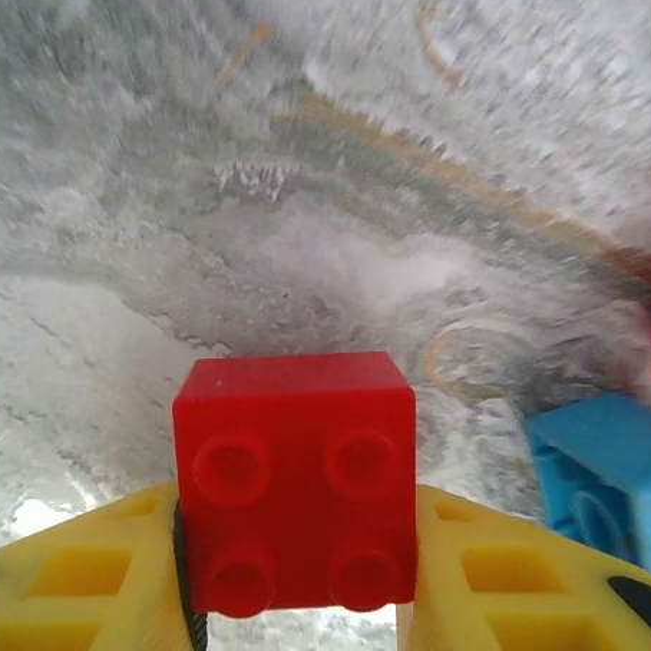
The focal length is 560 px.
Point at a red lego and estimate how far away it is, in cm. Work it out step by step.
Pixel: (296, 446)
Opposite edges: (179, 490), (414, 479)
Apparent span = √((414 - 179)² + (490 - 479)²) = 235 px
True span ≈ 3.2 cm
Depth = focal length · true span / apparent span = 560 · 3.2 / 235 = 7.6 cm
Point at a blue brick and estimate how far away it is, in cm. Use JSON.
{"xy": [640, 485], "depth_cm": 8.0}
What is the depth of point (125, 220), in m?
0.097
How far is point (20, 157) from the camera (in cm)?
9.4
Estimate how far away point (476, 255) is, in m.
0.103
